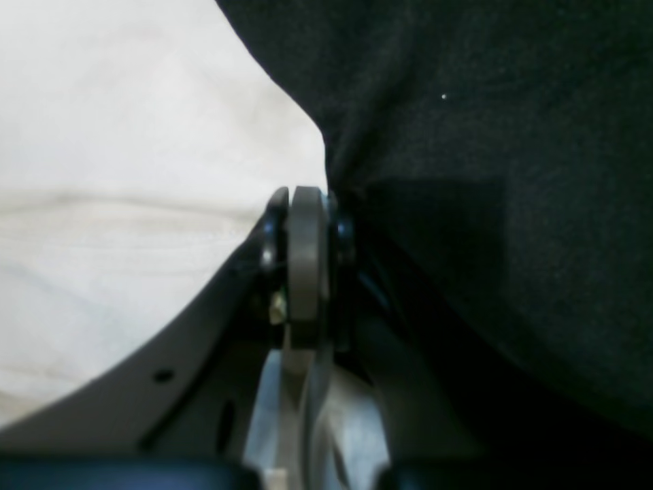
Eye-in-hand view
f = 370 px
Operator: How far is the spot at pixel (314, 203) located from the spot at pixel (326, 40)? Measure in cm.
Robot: 5.5 centimetres
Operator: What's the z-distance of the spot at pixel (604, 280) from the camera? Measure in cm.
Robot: 11.8 centimetres
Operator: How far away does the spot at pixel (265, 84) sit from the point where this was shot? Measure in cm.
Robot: 11.5 centimetres
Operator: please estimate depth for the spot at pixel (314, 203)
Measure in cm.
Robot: 9.5 centimetres
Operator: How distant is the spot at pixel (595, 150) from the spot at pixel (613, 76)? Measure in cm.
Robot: 2.0 centimetres
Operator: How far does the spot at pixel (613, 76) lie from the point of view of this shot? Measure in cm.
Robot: 10.5 centimetres
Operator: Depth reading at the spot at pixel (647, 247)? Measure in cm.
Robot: 11.4 centimetres
